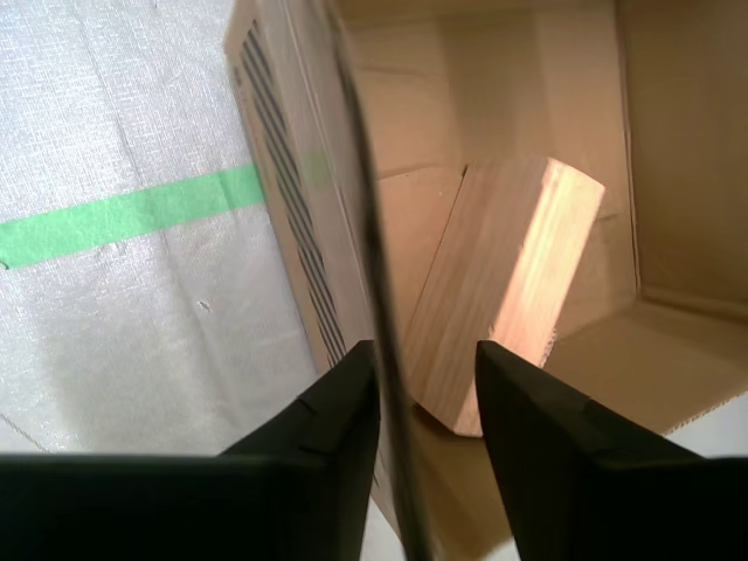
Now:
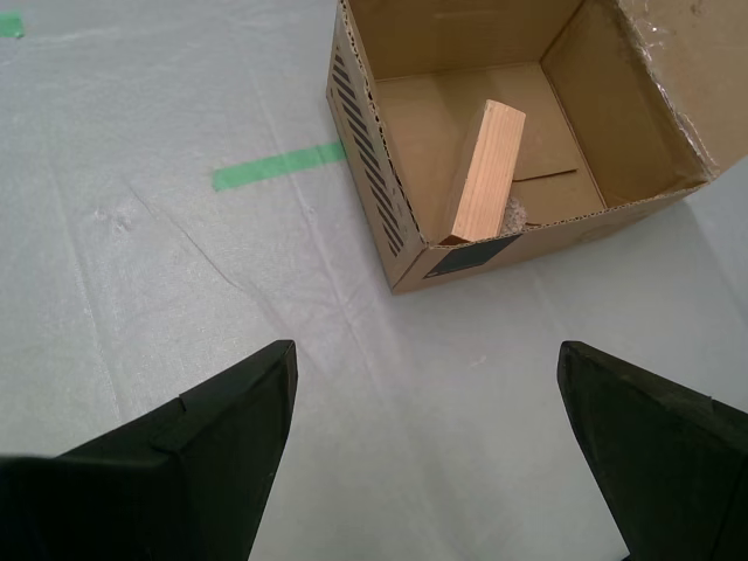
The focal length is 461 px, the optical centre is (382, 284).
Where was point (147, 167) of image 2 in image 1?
out of view
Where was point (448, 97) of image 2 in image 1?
[460, 86]
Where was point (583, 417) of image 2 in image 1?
on the gripper
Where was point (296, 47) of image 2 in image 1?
out of view
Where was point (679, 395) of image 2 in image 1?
on the gripper
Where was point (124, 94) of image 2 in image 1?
out of view
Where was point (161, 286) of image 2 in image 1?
out of view
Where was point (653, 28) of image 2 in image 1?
out of view
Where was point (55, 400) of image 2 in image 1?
out of view
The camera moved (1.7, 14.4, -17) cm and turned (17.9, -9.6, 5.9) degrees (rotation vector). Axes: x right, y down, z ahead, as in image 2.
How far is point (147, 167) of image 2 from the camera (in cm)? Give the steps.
Same point in image 1: out of view, so can't triangulate
Estimated depth ~ 36.3 cm
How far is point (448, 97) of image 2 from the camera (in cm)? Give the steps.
Same point in image 1: (460, 86)
Lens distortion: small
Without the rotation = (460, 86) rotated by (-17.9, 9.6, -5.9) degrees = (520, 226)
Shift in y = 226 - 97 = 129 px
Pixels from centre = 226 - 284 = -58 px
Depth = (focal length * move down - pixels from centre * move ahead) / shift = (461 * 14.4 - (-58) * (-17)) / 129 = (6638.4 - 986) / 129 = 5652.4 / 129 = 43.8 cm
